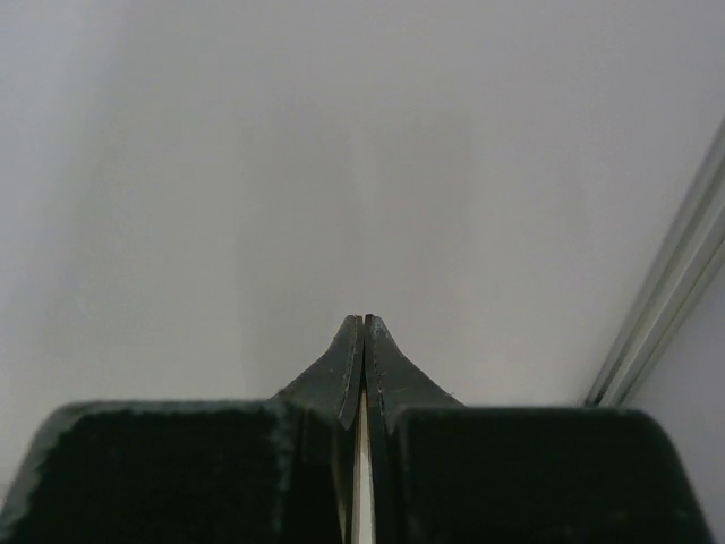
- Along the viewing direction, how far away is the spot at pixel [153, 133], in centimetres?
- 26 cm or so.
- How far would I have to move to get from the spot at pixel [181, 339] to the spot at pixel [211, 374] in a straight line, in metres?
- It's about 0.06 m.
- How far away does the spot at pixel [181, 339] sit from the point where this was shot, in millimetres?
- About 380 mm.
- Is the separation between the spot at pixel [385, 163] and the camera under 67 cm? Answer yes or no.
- yes
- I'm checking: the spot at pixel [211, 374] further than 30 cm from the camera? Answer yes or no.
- yes
